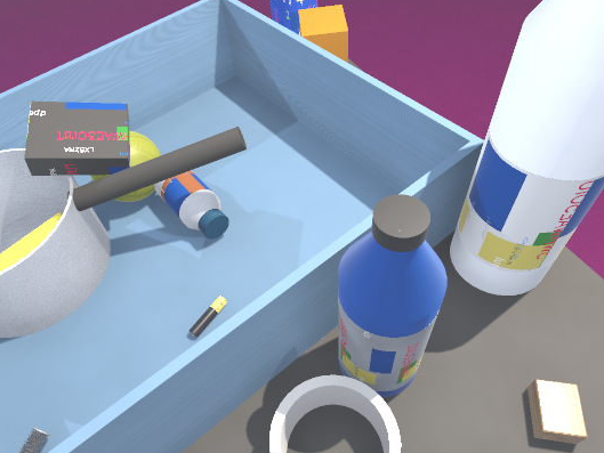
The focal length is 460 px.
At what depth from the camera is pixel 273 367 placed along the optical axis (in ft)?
1.27

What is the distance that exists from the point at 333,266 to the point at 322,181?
0.21 m

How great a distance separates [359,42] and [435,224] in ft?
5.43

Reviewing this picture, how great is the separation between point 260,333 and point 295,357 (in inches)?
3.43

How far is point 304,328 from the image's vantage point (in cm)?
37.9

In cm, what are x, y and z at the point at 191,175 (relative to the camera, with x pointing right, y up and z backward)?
(-12.1, 5.6, -49.9)

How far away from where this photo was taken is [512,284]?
1.379ft

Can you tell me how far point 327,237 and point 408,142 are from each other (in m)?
0.13

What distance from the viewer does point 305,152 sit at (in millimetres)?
568

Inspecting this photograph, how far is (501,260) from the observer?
0.40 m

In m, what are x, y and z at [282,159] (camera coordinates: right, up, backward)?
(-0.024, 0.082, -0.563)

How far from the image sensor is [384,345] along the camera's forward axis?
11.90 inches

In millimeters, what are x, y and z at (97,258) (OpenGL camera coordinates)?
(-209, -33, -461)

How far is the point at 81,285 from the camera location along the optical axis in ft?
1.46

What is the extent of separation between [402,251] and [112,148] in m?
0.31

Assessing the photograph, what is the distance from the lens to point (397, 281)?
0.26 m

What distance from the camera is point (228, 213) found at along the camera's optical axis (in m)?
0.52
